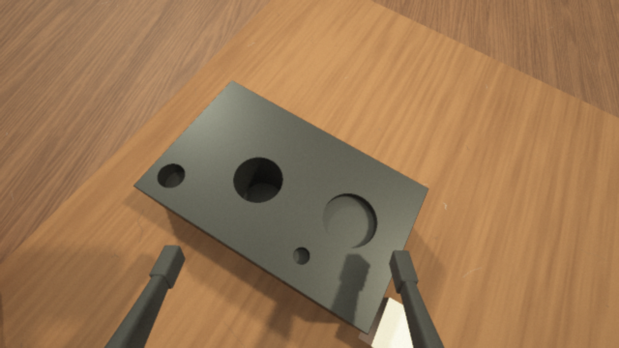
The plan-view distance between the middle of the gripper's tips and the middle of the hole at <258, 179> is 47 mm.
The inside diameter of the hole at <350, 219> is 32 mm.
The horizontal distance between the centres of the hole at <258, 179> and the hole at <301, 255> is 50 mm.
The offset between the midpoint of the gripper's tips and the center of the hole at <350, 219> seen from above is 42 mm.
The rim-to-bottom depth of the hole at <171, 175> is 12 mm.
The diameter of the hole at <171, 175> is 15 mm.
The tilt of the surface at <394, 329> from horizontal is 0 deg.
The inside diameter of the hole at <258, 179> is 29 mm.
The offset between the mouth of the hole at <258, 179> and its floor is 44 mm.
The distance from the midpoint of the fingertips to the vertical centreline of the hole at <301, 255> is 8 mm.
